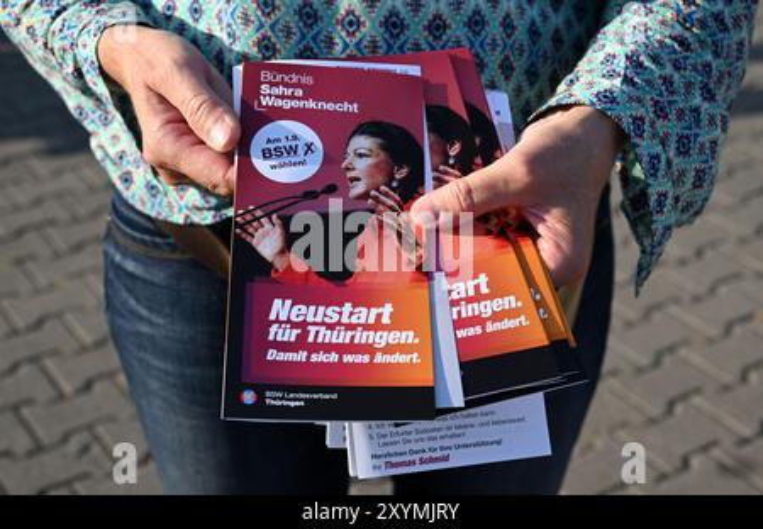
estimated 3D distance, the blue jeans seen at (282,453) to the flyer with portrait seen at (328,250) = 25.0 cm.
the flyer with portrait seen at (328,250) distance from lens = 82.6 cm.
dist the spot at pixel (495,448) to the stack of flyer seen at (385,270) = 11.6 cm.
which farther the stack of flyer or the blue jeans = The blue jeans.
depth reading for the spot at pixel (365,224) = 83.1 cm.
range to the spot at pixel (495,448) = 84.3 cm.
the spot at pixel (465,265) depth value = 83.2 cm.
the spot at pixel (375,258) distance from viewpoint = 82.7 cm.
